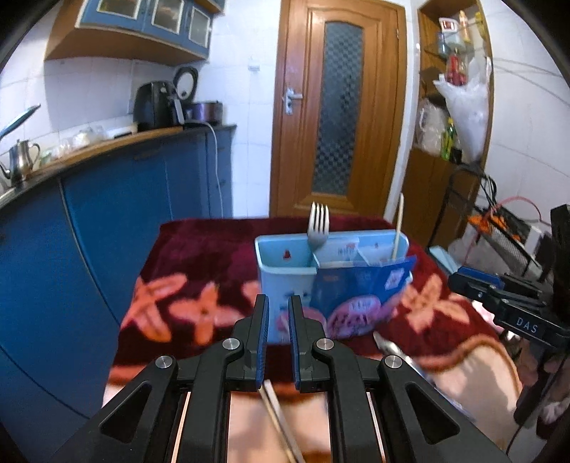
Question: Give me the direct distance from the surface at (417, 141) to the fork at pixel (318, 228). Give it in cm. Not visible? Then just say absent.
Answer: 126.5 centimeters

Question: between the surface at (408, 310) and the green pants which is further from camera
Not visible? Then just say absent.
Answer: absent

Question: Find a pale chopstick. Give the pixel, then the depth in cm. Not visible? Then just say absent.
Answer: (281, 424), 15.8 centimeters

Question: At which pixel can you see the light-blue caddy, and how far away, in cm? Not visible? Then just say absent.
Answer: (285, 274), 19.4 centimeters

